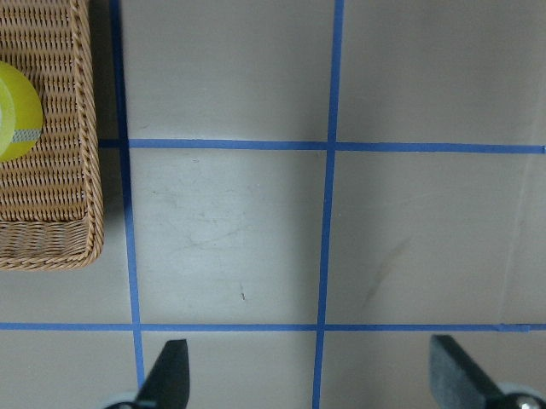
Question: Which has the lower depth value, the spot at pixel (490,179) or the spot at pixel (378,383)?
Answer: It looks like the spot at pixel (490,179) is nearer.

Question: please estimate depth for the spot at pixel (266,64)
Answer: Its depth is about 17.1 in.

Question: At what distance from the camera does the spot at pixel (350,72) appear?
Answer: Depth: 17.3 in.

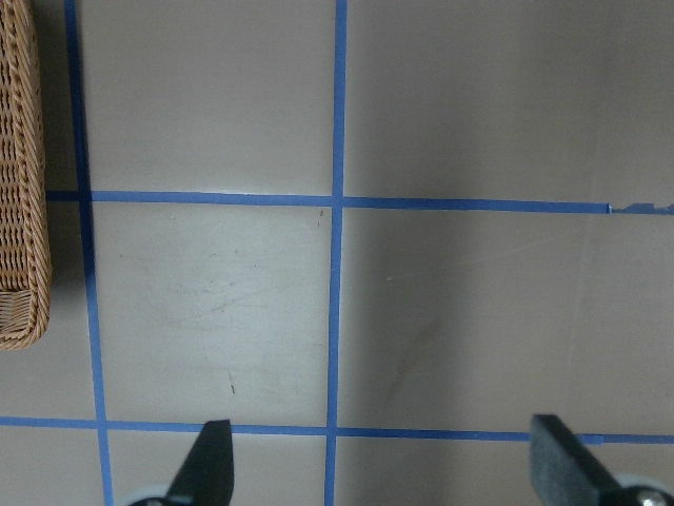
Question: please estimate depth for the spot at pixel (23,383)
Answer: Its depth is about 19.7 in.

Question: At what distance from the camera does the spot at pixel (359,124) appear?
Answer: Depth: 17.4 in.

